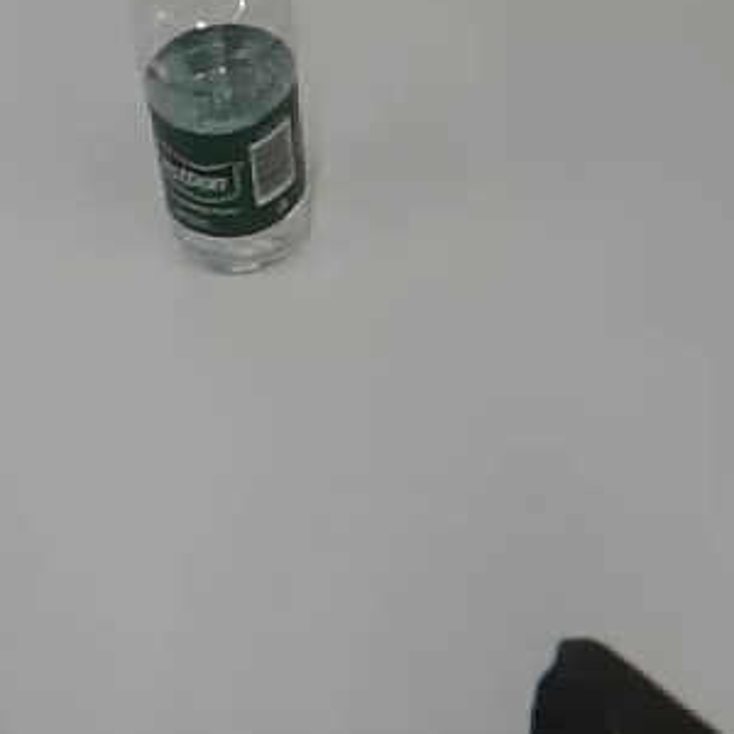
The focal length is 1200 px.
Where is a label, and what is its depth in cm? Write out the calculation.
Location: (231, 182)
Edge pixels: (165, 181), (302, 154)
Size in pixels = √((302 - 165)² + (181 - 154)²) = 140 px
Actual size ≈ 5.5 cm
Distance from the camera = focal length × actual size / size in pixels = 1200 × 5.5 / 140 = 47.1 cm
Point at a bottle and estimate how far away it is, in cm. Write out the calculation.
Location: (216, 23)
Edge pixels: (145, 85), (296, 70)
Size in pixels = √((296 - 145)² + (85 - 70)²) = 152 px
Actual size ≈ 5.6 cm
Distance from the camera = focal length × actual size / size in pixels = 1200 × 5.6 / 152 = 44.2 cm
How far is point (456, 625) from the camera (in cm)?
40.1
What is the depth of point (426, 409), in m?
0.45
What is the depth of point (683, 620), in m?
0.39
